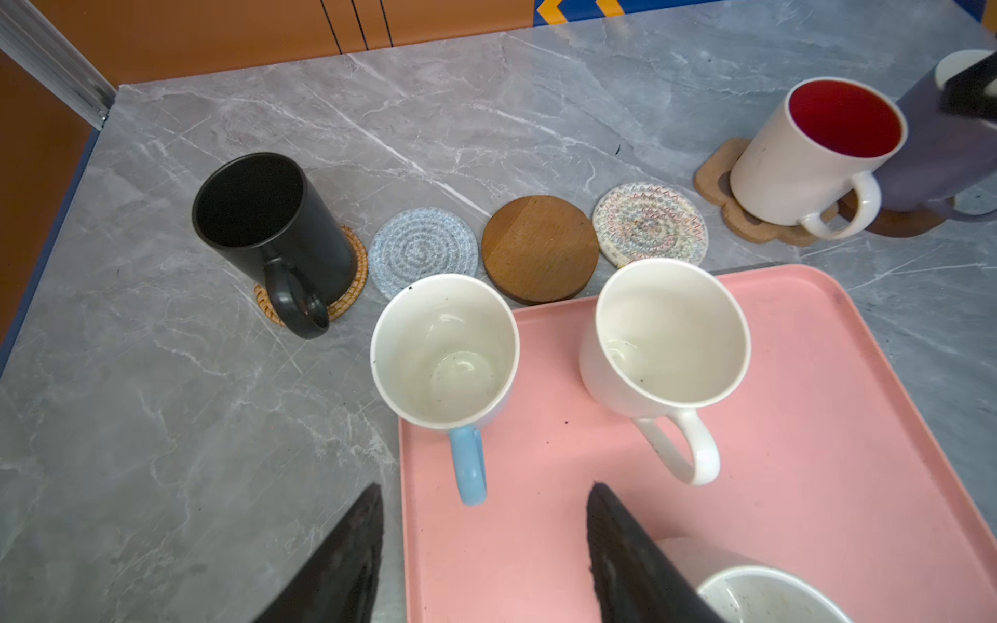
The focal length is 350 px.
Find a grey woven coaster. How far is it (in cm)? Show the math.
Position in the image: (423, 243)
Opposite edges: (368, 262), (473, 234)
Span in pixels = √((473 - 368)² + (262 - 234)²) = 109 px
Physical span ≈ 10.4 cm
Distance = focal length · physical span / span in pixels = 350 · 10.4 / 109 = 33.4 cm
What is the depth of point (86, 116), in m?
0.479
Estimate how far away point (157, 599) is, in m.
0.243
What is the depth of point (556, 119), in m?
0.405
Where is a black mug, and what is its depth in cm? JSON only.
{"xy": [265, 219], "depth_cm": 29.8}
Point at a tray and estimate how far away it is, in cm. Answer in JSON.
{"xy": [836, 496], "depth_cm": 24.5}
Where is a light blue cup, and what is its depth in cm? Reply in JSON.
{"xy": [434, 394], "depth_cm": 28.0}
